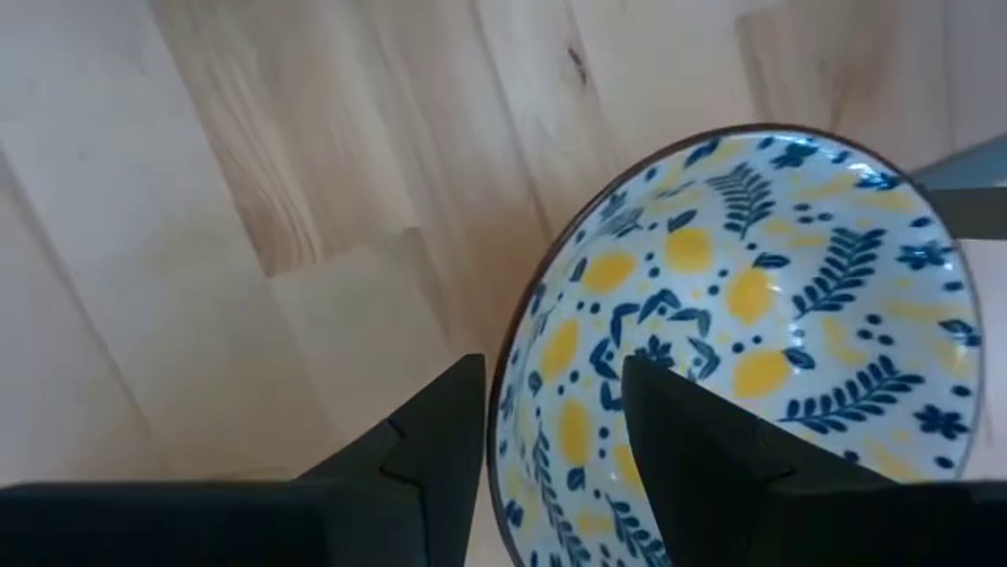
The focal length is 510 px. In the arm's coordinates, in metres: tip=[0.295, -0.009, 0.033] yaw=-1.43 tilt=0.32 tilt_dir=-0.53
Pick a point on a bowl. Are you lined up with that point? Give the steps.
Bowl: at (757, 265)
Where the gripper would land: (531, 353)
Offset right in the image ≈ 0.063 m
Offset up in the image ≈ 0.021 m
Image right, in the arm's axes = (cos(yaw), sin(yaw)) = (cos(-1.43), sin(-1.43)) = (0.140, -0.990)
Image up, in the arm's axes = (-sin(yaw), cos(yaw)) = (0.990, 0.140)
Move = offset right · image right + offset up · image up = 0.063 · (0.140, -0.990) + 0.021 · (0.990, 0.140) = (0.030, -0.059) m
Goal = tip + move = (0.295, -0.009) + (0.030, -0.059) = (0.325, -0.068) m
Length of the move = √(0.030² + (-0.059)²) = 0.066 m
Lined up (within 0.02 m)? 0.066 ≥ 0.02, so no
